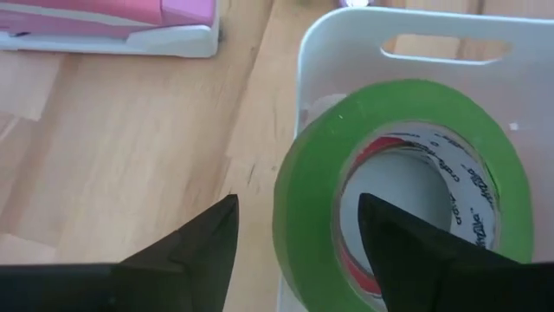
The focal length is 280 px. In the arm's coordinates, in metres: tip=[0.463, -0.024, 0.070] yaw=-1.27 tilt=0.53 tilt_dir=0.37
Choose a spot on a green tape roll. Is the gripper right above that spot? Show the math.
Green tape roll: at (303, 199)
Where the gripper would land: (302, 205)
Error right in the picture ≈ 0.001 m
Error up in the picture ≈ 0.002 m
Picture right, in the arm's axes = (cos(yaw), sin(yaw)) = (cos(-1.27), sin(-1.27)) = (0.296, -0.955)
Picture up, in the arm's axes = (-sin(yaw), cos(yaw)) = (0.955, 0.296)
Move = error right × picture right + error up × picture up = 0.001 × (0.296, -0.955) + 0.002 × (0.955, 0.296) = (0.002, 0.000) m
Goal = tip + move = (0.463, -0.024) + (0.002, 0.000) = (0.465, -0.024) m
Distance to move = √(0.002² + 0.000²) = 0.002 m
Lined up (within 0.02 m)? 0.002 < 0.02, so yes
